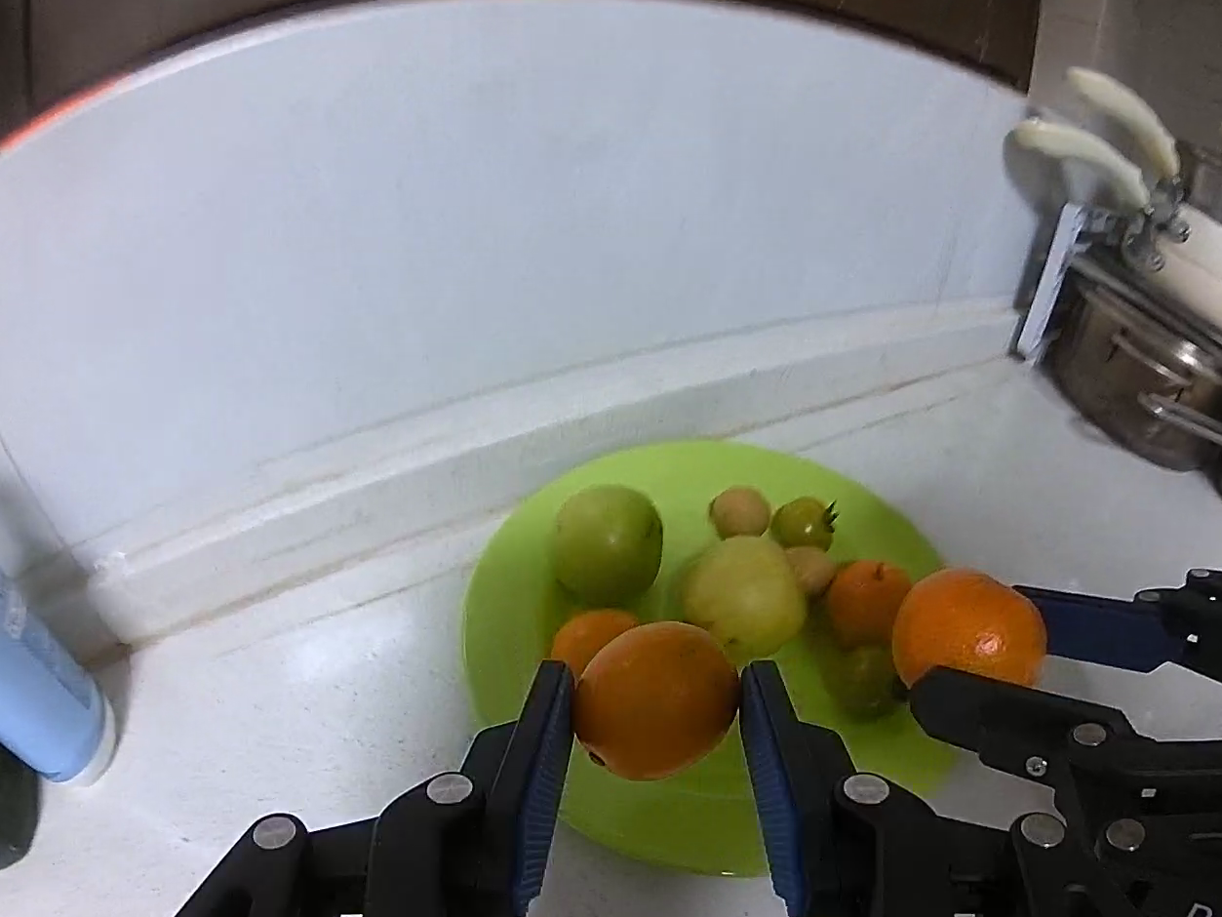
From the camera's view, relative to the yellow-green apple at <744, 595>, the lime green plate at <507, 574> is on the left.
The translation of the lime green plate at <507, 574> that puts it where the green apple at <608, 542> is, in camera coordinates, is 4.6cm right, 1.4cm up and 1.8cm back.
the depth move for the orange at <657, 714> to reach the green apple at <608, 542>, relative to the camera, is farther
